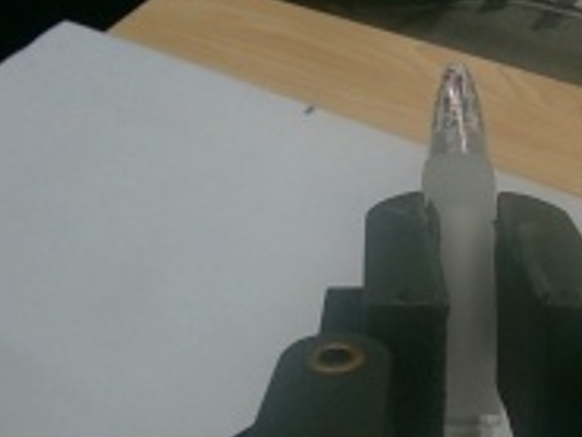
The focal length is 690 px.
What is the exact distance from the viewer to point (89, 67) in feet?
1.48

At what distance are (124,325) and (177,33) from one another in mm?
256

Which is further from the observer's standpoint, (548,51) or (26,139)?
(548,51)

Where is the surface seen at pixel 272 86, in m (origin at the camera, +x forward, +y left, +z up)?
(0.442, 0.010, 0.082)

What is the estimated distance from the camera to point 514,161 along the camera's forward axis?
1.183ft

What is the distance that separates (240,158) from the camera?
0.37m

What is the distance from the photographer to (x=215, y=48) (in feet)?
1.57

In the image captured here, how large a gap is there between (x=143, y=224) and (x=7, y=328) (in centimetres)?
7.5

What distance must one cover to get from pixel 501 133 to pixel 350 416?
33.9 cm

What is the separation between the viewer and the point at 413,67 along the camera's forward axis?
0.43 meters

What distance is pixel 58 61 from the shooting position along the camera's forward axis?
46.3 cm

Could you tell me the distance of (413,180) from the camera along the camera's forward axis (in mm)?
337

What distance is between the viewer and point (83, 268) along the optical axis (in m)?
0.34

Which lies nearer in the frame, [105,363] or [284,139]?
[105,363]

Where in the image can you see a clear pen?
(464, 218)

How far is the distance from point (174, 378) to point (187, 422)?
0.072ft

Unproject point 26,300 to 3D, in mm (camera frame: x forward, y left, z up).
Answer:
(334, 118, -38)

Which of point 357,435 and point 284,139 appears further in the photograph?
point 284,139
